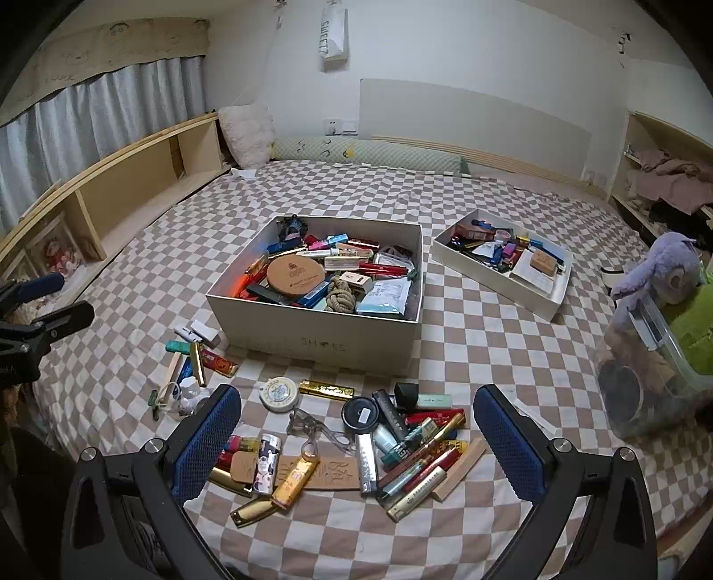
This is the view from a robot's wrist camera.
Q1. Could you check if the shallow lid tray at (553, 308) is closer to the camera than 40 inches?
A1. Yep

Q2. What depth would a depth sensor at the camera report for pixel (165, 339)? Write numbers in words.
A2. Seventeen inches

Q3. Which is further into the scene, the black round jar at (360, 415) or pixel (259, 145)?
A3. Pixel (259, 145)

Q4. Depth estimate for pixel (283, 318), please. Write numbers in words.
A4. Fourteen inches

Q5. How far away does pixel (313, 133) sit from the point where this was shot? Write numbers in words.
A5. Forty-six inches

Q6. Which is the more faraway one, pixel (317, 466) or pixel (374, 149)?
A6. Pixel (374, 149)

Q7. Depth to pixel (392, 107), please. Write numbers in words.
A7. Forty inches

